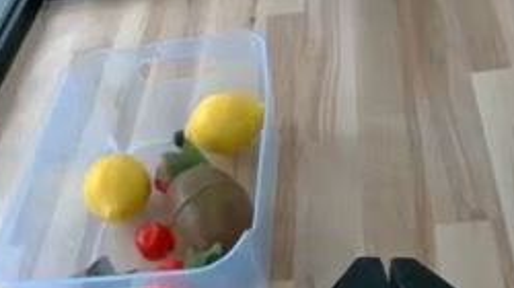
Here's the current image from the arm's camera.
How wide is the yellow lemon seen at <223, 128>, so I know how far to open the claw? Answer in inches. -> 1.9 inches
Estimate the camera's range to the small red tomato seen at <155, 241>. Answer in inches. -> 15.9 inches
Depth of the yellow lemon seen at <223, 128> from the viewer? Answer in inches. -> 17.4 inches
